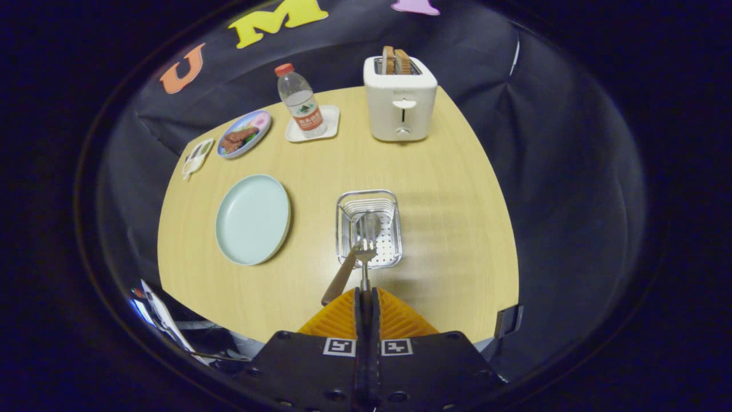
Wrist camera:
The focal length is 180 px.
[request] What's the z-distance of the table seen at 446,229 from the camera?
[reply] 11.7in.
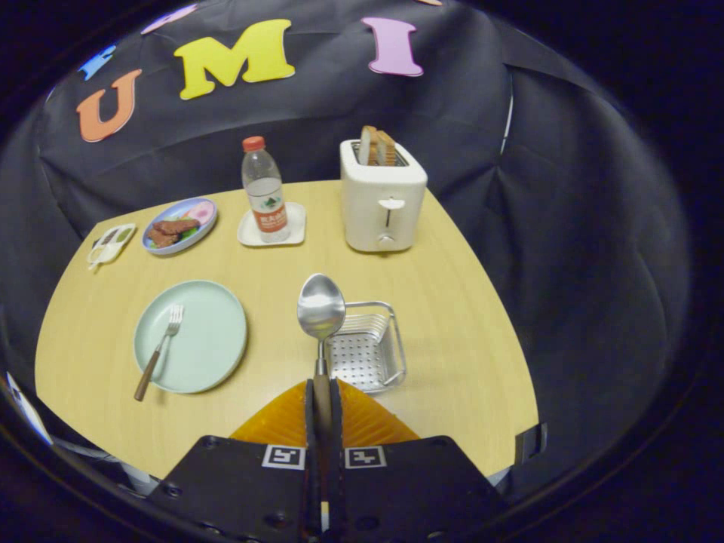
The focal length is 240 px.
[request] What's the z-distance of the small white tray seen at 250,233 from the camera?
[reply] 18.0in.
